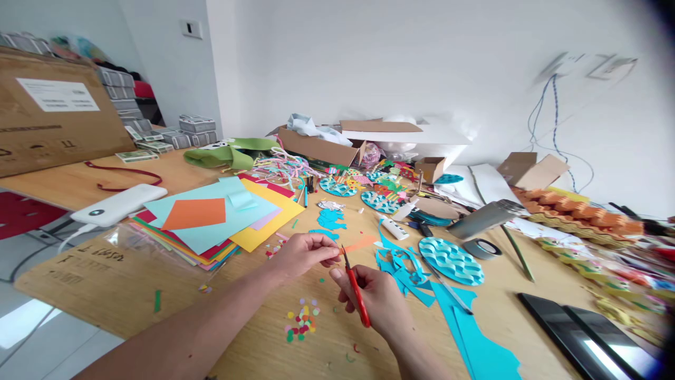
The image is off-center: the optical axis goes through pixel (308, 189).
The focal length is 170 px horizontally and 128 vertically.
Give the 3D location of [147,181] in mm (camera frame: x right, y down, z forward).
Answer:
(-443, -30, 454)

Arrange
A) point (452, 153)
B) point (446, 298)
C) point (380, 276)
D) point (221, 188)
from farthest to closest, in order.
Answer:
1. point (452, 153)
2. point (221, 188)
3. point (446, 298)
4. point (380, 276)

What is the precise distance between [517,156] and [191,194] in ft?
4.961

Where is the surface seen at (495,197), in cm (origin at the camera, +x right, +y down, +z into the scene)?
(85.3, 4.8, 75.1)

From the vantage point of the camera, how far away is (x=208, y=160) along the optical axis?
557mm

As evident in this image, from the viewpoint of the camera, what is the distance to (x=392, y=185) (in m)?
0.589

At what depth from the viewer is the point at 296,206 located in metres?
0.471

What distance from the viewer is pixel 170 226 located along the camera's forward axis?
342 mm

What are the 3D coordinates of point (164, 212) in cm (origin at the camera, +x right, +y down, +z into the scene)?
(-32.5, 6.9, 37.3)

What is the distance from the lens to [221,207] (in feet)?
1.351

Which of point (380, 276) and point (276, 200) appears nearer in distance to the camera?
point (380, 276)

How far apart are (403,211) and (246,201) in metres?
0.457

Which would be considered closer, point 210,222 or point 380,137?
point 210,222

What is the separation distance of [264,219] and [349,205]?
0.909 ft

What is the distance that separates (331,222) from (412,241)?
228 millimetres

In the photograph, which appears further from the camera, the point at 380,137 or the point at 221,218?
the point at 380,137

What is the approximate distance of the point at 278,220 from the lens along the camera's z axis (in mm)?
411

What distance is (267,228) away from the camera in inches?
15.00

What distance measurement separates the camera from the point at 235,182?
0.509 meters

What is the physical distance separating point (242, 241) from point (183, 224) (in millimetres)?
138

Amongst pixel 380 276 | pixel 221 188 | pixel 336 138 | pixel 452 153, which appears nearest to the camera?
pixel 380 276

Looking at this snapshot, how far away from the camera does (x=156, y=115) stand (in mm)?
1335

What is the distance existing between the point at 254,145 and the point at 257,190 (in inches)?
10.42
